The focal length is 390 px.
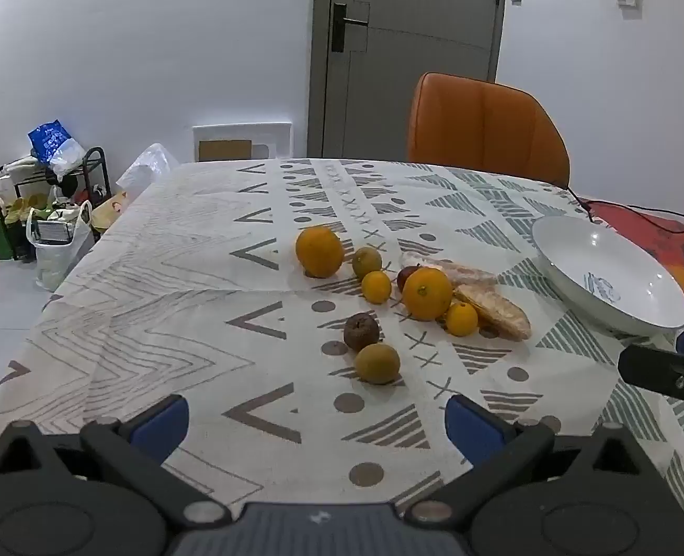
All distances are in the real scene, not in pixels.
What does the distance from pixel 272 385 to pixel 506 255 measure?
0.280 metres

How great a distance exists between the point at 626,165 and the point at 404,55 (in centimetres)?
105.3

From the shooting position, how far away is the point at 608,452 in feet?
0.240

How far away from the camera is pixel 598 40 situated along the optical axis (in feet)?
2.957

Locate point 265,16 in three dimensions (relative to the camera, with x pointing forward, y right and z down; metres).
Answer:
(1.352, -0.299, -1.114)

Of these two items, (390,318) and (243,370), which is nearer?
(243,370)

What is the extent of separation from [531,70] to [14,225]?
2.476 metres

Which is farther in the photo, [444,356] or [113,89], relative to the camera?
[113,89]

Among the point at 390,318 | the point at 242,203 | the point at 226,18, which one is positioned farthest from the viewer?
the point at 226,18

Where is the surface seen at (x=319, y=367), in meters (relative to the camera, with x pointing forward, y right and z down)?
(0.239, -0.014, 0.056)

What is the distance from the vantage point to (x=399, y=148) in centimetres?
176.2

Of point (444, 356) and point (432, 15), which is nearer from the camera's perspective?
point (444, 356)

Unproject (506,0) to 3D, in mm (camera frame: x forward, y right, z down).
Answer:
(1356, 784, -1308)

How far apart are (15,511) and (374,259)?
11.68 inches

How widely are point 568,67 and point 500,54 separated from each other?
0.514 m

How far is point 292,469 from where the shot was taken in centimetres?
17.8

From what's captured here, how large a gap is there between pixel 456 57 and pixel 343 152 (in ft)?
2.353

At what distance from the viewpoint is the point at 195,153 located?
1.595 m

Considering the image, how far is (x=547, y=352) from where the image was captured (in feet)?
0.874

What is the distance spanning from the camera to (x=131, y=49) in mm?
1314

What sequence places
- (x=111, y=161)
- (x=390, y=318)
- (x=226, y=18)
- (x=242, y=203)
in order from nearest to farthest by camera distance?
1. (x=390, y=318)
2. (x=242, y=203)
3. (x=226, y=18)
4. (x=111, y=161)

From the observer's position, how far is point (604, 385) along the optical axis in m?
0.238

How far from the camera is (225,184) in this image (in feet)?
1.589
